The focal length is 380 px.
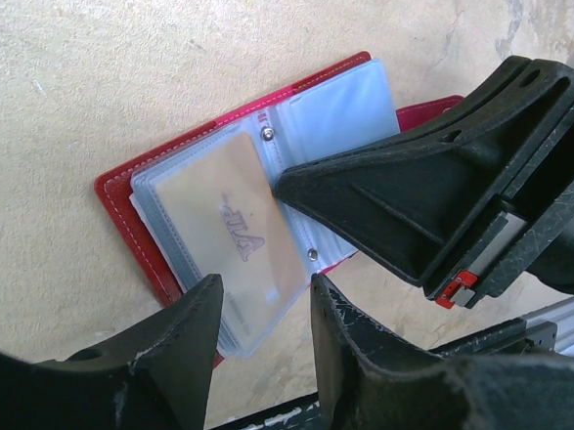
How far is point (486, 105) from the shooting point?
0.15m

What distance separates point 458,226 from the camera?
0.508 ft

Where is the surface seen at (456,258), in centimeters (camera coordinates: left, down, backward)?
(-6.9, 1.8, -15.5)

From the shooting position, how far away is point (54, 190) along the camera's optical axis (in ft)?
0.45

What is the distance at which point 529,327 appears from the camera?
42.0 centimetres

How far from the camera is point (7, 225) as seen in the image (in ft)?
0.43

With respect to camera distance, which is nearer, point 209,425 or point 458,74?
point 209,425

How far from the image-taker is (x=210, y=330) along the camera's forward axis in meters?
0.12

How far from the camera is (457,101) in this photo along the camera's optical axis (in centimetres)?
20.9

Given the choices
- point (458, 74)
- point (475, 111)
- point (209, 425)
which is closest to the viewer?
point (475, 111)

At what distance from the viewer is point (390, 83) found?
0.765ft

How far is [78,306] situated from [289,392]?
132 millimetres

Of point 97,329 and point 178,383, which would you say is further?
point 97,329

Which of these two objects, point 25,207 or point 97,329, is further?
point 97,329

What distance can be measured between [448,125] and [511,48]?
213 mm

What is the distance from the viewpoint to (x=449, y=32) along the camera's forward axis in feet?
0.85

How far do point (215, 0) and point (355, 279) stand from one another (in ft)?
0.56

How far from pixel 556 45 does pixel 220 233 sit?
0.39 m

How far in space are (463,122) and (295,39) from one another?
90 millimetres

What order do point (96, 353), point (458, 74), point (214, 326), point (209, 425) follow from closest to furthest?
point (96, 353), point (214, 326), point (209, 425), point (458, 74)

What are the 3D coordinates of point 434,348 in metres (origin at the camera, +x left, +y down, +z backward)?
(-0.123, 0.111, -0.314)

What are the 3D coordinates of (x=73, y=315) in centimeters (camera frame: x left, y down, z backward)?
(8.3, 3.9, -14.7)

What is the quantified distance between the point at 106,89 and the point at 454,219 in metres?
0.15
